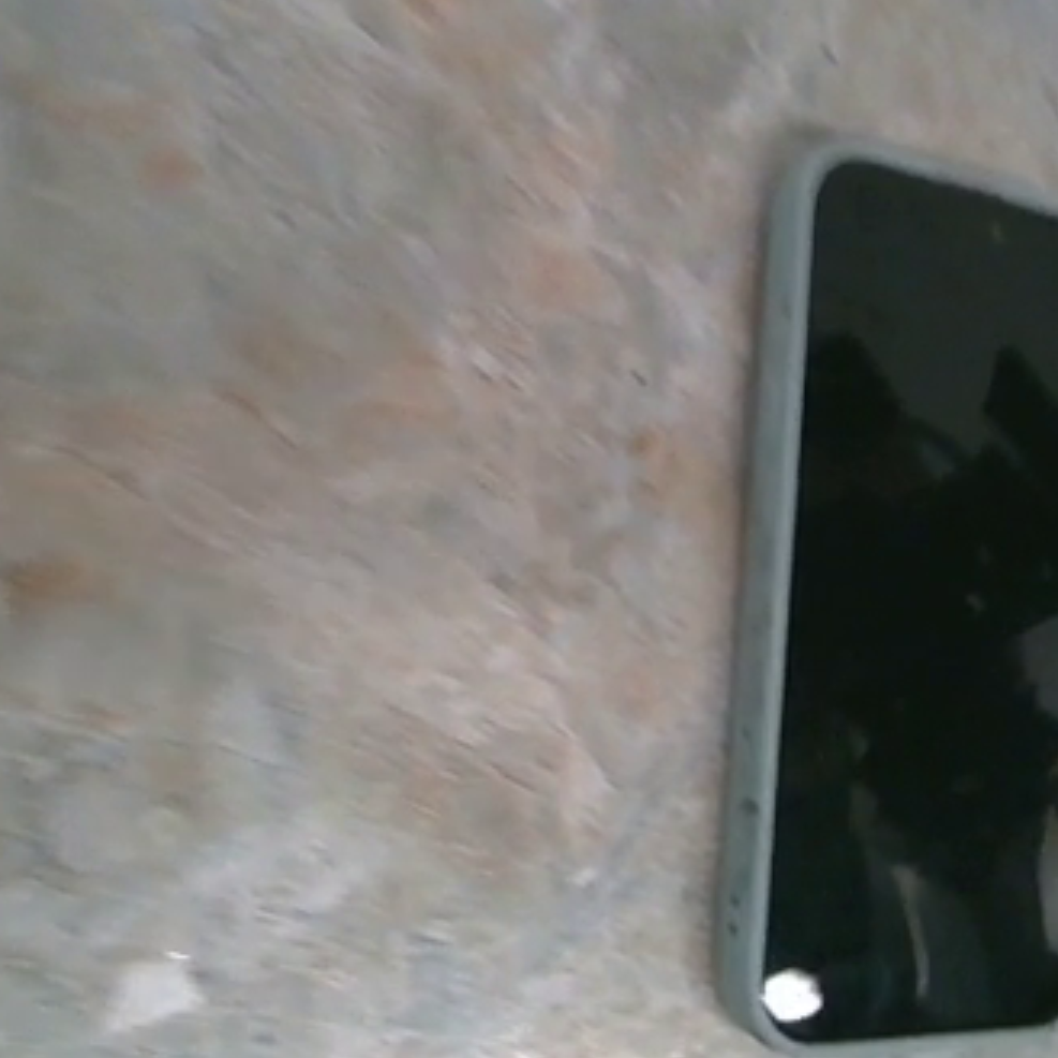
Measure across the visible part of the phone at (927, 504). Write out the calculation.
Physical size ≈ 14.8 cm
Edges: (895, 1041), (948, 171)
Size in the image = √((948 − 895)² + (1041 − 171)²) = 872 px
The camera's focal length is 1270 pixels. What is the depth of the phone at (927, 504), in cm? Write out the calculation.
Depth = focal length × physical size / size in the image = 1270 × 14.8 / 872 = 21.6 cm
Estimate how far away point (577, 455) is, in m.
0.199
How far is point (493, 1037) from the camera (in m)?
0.181
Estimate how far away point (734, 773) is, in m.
0.202
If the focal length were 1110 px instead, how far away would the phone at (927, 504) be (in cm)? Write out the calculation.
Depth = focal length × physical size / size in the image = 1110 × 14.8 / 872 = 18.8 cm
